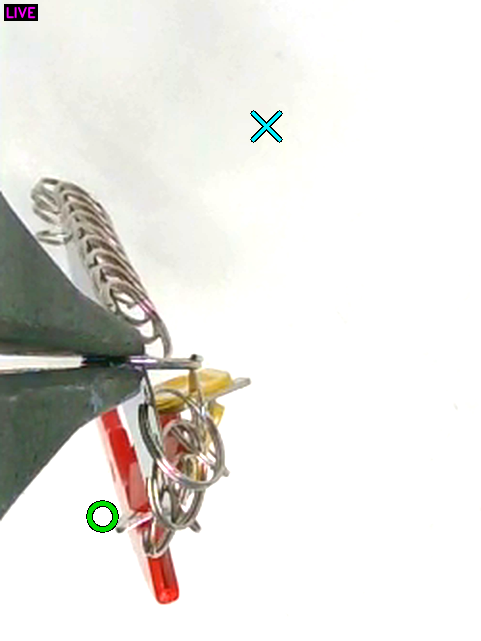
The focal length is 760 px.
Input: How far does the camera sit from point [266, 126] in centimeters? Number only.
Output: 33.9
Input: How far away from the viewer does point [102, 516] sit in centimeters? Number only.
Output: 31.5
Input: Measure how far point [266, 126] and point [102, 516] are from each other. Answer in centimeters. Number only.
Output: 18.4
